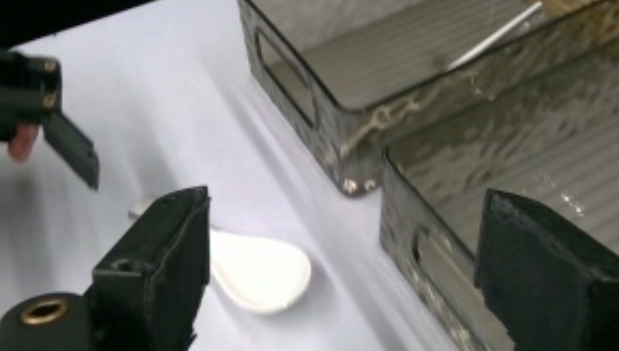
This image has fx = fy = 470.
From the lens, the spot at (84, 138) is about 23.9 centimeters away.
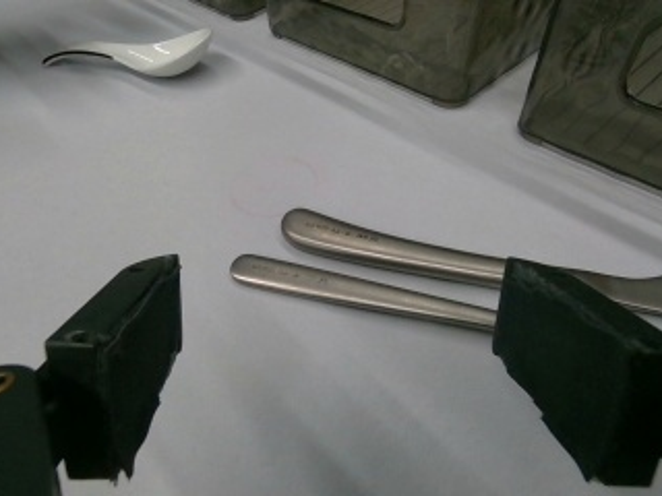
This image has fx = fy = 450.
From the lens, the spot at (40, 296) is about 16.8 centimeters away.
